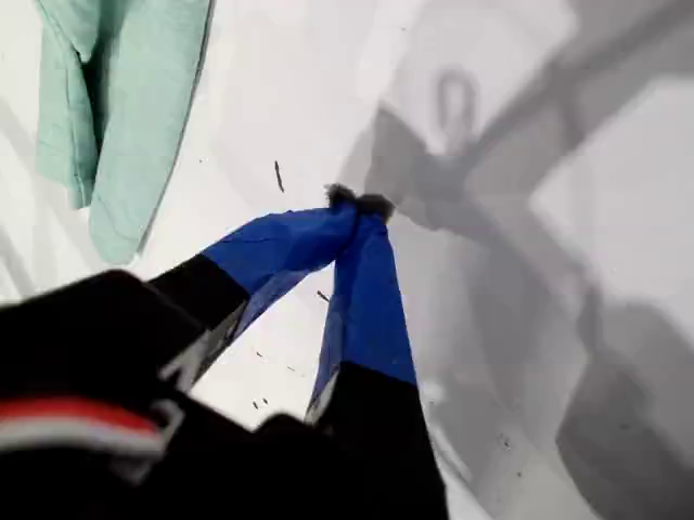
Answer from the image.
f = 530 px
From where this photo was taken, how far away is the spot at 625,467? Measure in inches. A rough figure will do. About 6 in.
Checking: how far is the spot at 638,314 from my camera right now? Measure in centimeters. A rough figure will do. About 13 cm from the camera.
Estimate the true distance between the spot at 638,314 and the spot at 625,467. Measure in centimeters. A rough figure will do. Estimated: 5 cm.
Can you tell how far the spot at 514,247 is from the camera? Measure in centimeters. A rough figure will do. Around 14 cm.
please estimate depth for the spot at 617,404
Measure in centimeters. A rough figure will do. 14 cm from the camera.
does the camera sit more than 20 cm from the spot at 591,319 no
